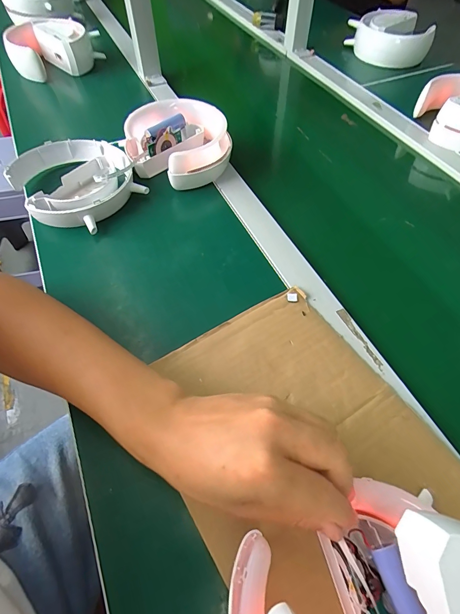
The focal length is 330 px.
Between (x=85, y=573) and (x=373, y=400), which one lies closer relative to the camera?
(x=373, y=400)

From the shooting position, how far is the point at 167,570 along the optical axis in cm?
33.3

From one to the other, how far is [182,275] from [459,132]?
19.67 inches

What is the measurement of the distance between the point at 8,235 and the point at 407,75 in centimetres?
135.8

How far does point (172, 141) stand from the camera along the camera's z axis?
1.527ft

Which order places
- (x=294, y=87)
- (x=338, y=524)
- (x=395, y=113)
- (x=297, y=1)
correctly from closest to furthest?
(x=338, y=524) < (x=395, y=113) < (x=297, y=1) < (x=294, y=87)

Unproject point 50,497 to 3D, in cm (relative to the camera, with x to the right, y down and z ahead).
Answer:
(-20.2, 21.5, 37.2)

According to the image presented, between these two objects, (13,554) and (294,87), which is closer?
(13,554)

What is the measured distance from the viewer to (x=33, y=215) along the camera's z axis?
1.338ft

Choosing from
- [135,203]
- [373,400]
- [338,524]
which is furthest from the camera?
[135,203]

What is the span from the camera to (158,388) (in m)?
0.240

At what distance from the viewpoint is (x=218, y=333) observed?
33.2cm

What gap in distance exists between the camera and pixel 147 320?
348 mm

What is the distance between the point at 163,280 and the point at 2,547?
1.048ft

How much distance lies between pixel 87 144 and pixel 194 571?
1.804ft

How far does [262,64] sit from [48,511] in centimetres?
140.0

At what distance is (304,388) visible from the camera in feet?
0.997

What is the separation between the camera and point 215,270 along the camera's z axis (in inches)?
15.14

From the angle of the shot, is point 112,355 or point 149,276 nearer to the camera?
point 112,355

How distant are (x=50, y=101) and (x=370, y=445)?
864 millimetres

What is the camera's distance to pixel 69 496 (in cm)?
38.4

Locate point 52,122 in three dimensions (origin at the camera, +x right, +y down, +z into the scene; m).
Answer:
(-0.417, -0.433, 0.776)

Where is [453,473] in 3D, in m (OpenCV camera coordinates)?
(0.178, 0.132, 0.262)
